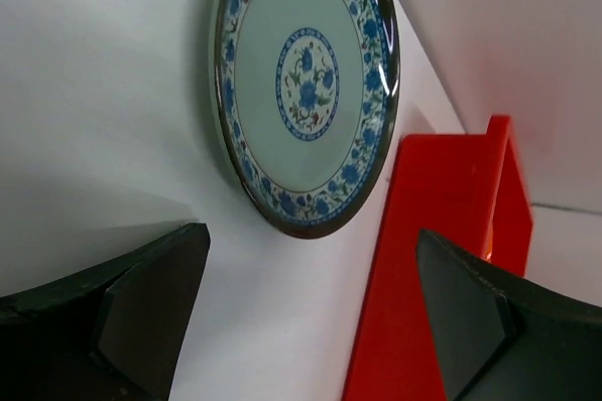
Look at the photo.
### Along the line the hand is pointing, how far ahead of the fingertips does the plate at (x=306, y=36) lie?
About 8.7 centimeters.

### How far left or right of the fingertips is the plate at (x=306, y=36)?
Left 0.2 centimeters.

